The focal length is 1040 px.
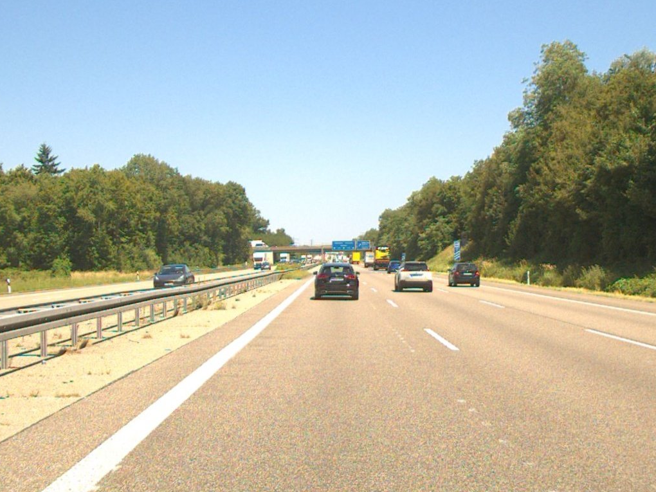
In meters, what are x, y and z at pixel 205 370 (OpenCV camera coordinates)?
(-1.78, 1.73, 15.21)

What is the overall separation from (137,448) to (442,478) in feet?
8.81

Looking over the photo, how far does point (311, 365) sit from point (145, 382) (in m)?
3.08

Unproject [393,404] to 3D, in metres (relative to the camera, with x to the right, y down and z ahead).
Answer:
(0.73, 1.68, 11.51)

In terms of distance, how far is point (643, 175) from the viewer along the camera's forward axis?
190ft

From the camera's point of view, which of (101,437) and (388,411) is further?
(388,411)

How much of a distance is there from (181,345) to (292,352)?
104 inches

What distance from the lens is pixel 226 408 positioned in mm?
11136

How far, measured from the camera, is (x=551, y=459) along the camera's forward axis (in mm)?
8320

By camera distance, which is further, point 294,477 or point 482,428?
point 482,428

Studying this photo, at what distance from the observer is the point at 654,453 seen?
28.1ft

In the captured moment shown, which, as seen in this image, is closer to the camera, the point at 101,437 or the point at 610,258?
the point at 101,437

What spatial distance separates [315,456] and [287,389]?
4.39 metres

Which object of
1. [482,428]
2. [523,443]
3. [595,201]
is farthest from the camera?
[595,201]

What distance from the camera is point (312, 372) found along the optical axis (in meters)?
14.9

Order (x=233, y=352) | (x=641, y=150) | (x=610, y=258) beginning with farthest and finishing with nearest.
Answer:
(x=610, y=258) > (x=641, y=150) > (x=233, y=352)

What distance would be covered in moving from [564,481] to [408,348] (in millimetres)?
11919

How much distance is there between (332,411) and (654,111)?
5603 cm

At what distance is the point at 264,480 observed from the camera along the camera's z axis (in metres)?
7.47

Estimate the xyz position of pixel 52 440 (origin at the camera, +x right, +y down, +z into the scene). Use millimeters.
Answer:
(-2408, 1620, 9154)

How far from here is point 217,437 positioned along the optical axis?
9332 mm

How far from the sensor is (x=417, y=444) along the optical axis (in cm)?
895

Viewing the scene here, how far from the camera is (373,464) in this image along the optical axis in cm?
809
